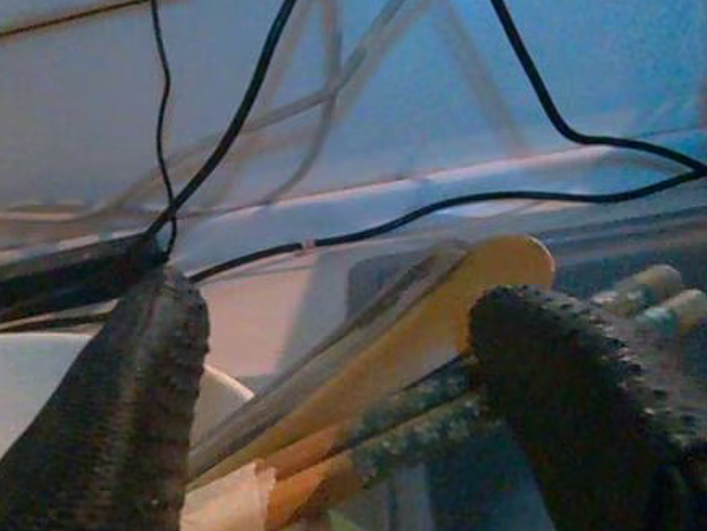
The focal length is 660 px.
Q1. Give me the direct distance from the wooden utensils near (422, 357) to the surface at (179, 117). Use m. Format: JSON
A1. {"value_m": 0.378}

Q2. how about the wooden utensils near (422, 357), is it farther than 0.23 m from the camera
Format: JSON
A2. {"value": false}

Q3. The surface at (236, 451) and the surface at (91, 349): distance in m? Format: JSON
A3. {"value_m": 0.041}

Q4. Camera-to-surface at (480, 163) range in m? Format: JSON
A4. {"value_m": 0.473}

